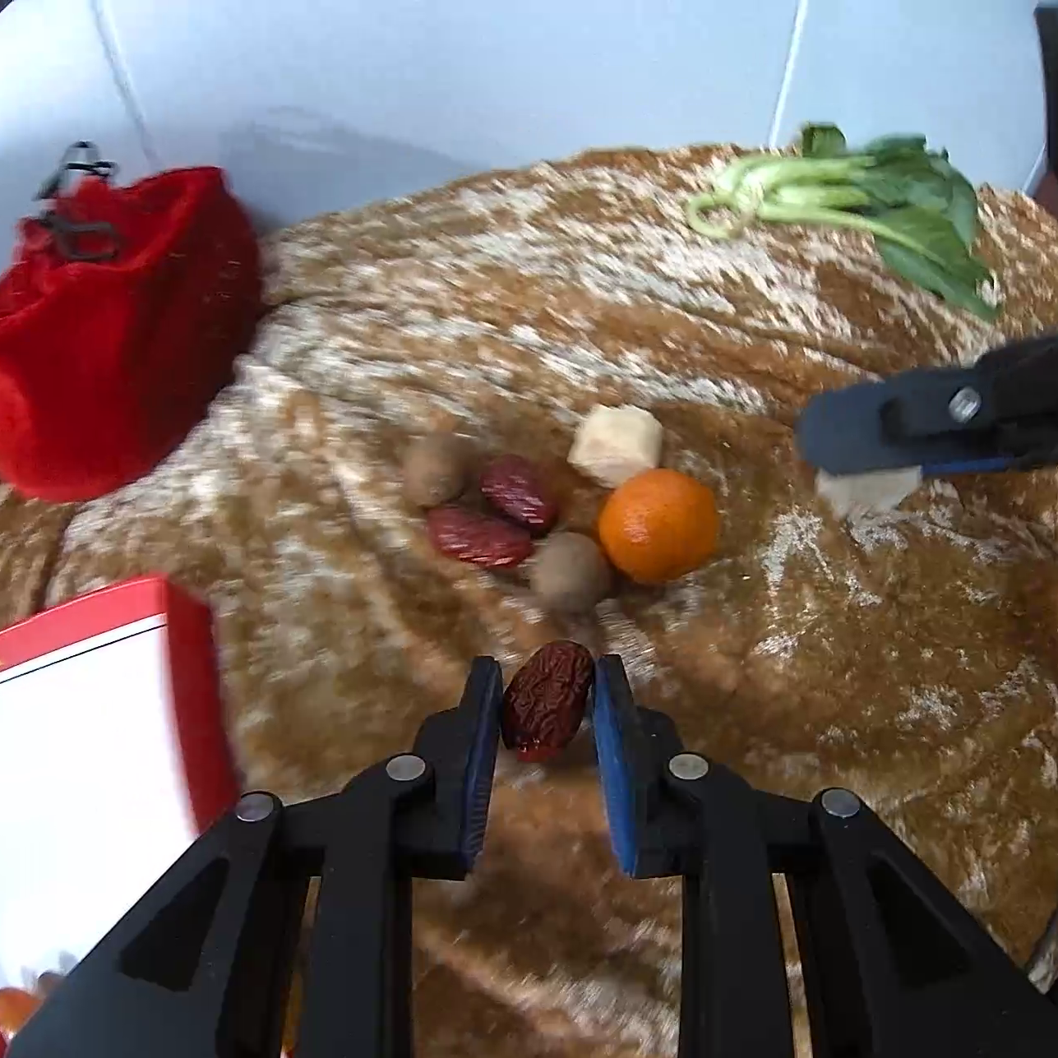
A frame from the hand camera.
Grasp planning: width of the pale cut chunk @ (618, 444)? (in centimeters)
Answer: 2.7 cm.
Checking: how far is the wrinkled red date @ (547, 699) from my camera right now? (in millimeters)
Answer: 109 mm.
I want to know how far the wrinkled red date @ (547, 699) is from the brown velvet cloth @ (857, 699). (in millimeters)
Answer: 102 mm.
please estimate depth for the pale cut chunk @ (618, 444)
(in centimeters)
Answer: 14.5 cm.
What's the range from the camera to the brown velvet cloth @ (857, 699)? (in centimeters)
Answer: 13.2 cm.
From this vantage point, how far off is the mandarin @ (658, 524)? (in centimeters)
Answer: 13.1 cm.
